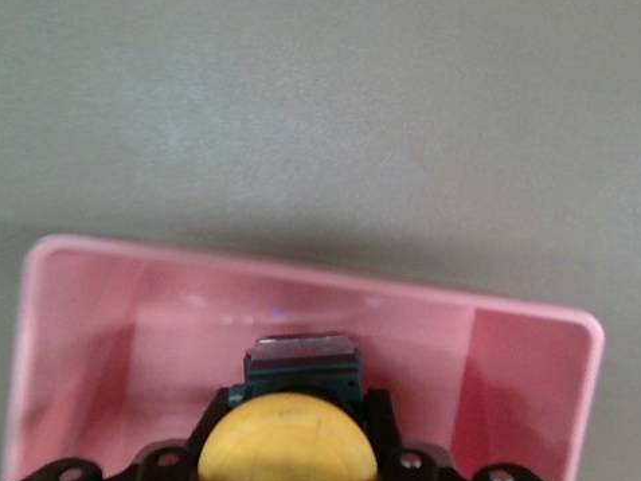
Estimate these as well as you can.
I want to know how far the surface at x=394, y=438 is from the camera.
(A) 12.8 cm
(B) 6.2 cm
(A)
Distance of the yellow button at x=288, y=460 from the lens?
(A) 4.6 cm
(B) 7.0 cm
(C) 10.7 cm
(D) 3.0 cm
(C)
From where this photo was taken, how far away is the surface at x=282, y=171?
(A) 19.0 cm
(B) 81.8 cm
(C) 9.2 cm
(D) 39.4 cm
(A)
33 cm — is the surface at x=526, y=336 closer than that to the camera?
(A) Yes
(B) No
(A)
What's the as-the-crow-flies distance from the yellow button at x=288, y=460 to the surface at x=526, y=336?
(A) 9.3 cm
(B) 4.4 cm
(A)
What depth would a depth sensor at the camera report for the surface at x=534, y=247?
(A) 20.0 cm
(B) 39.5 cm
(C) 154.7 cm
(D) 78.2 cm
(A)
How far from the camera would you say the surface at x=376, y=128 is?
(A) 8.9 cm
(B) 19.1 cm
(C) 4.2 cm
(B)
